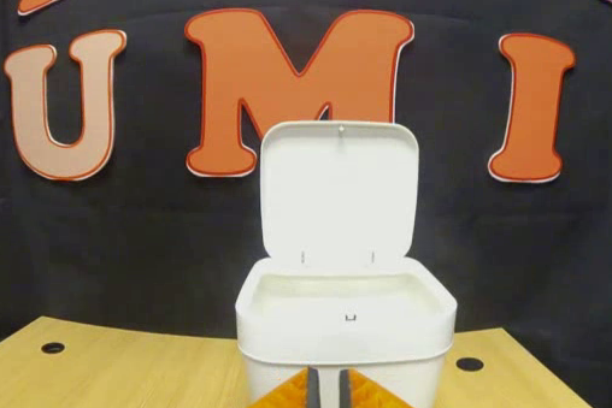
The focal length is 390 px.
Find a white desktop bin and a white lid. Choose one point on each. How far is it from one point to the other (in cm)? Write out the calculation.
White desktop bin: at (333, 279), depth: about 43.8 cm
White lid: at (337, 165), depth: about 44.0 cm
Gap in the image plane: about 14.9 cm
Depth gap = 44.0 - 43.8 = 0.2 cm
Straight-line distance = sqrt(gap in the image plane^2 + depth gap^2) = sqrt(14.9^2 + 0.2^2) = 14.9 cm
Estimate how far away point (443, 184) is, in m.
0.613
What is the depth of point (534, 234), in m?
0.643
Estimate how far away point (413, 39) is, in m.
0.533
